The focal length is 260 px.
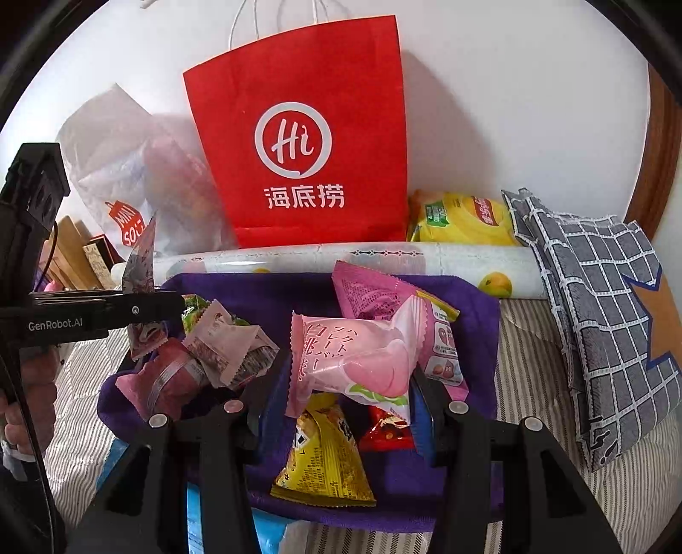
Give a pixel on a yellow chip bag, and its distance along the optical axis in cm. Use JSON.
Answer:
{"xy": [460, 217], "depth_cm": 28.8}

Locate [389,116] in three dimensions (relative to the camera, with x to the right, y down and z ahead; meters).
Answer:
(0.037, -0.150, 0.190)

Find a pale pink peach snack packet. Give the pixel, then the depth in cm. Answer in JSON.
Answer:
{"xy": [358, 362], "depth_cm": 10.0}

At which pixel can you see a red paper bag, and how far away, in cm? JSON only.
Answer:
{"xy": [306, 141], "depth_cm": 22.3}

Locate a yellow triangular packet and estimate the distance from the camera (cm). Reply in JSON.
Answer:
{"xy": [323, 460], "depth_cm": 12.1}

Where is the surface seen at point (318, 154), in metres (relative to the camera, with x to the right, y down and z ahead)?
(-0.028, -0.133, 0.232)

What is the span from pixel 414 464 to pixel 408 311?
11.7cm

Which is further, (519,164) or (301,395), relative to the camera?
(519,164)

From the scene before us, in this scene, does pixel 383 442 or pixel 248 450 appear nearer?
pixel 248 450

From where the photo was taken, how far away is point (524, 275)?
8.99 inches

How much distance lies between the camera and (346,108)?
192 mm

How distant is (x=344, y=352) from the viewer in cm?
10.8

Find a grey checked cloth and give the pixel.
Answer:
[597, 298]

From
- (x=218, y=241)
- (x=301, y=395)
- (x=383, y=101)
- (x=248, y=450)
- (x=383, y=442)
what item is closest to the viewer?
(x=248, y=450)

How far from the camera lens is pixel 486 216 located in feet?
0.96

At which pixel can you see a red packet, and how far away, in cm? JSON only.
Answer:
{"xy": [386, 431], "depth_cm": 15.2}

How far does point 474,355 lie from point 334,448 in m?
0.12

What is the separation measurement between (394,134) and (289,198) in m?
0.13

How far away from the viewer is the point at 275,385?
0.283 ft

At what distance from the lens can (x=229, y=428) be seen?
6.2cm

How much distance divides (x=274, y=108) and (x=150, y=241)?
169 mm

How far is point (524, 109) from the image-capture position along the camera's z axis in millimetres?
223

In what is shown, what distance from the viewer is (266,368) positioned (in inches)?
7.90
